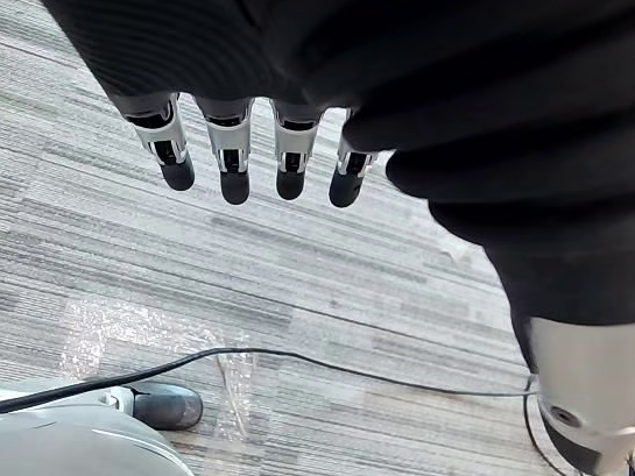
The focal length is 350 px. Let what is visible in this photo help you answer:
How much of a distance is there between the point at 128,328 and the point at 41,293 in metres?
0.140

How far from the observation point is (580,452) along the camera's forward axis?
0.387 feet

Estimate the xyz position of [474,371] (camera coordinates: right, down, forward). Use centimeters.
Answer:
(31.8, 27.1, 71.5)

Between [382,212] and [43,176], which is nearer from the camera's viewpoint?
[43,176]

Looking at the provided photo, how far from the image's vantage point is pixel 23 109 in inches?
22.94

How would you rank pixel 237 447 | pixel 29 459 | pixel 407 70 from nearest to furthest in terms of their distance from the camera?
pixel 407 70 → pixel 29 459 → pixel 237 447

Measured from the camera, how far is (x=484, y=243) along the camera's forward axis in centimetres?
7.9

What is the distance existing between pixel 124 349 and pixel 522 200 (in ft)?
2.012

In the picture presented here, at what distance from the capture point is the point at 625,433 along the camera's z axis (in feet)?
0.337

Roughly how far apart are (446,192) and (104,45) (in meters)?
0.073

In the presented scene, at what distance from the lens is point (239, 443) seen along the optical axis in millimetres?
559

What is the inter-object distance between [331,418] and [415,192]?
2.039 ft

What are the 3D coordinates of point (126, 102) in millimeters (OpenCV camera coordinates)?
(-52, -36, 94)

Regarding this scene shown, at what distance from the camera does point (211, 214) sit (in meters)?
0.629

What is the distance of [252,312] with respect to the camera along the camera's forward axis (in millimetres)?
609

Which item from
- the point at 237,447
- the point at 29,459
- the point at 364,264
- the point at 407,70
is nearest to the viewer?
the point at 407,70

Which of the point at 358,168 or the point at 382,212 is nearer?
the point at 358,168

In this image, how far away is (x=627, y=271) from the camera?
6.9 cm

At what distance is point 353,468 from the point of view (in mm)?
602

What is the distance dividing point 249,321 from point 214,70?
0.568 meters

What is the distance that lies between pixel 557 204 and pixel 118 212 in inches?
25.48

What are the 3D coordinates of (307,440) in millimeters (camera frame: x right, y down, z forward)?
(-18, 345, 590)

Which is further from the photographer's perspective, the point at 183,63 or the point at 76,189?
the point at 76,189
